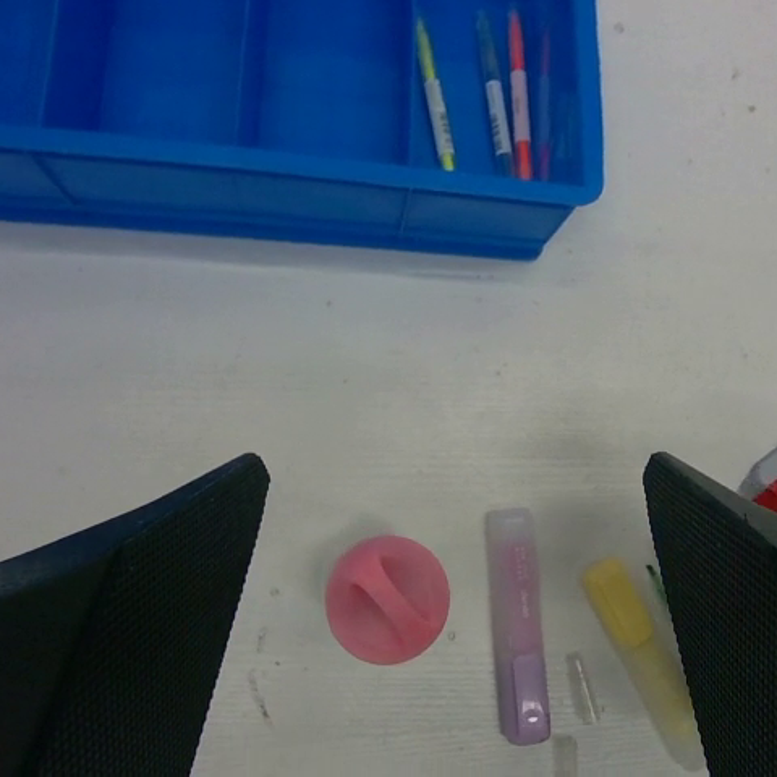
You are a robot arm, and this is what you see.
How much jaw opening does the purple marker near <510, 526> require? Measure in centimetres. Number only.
2.4

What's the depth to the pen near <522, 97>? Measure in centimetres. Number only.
38.2

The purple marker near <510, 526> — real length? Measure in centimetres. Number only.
11.4

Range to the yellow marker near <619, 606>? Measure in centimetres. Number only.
33.4

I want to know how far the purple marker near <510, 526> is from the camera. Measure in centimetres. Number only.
33.5

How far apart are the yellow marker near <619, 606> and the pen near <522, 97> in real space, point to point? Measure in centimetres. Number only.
30.0

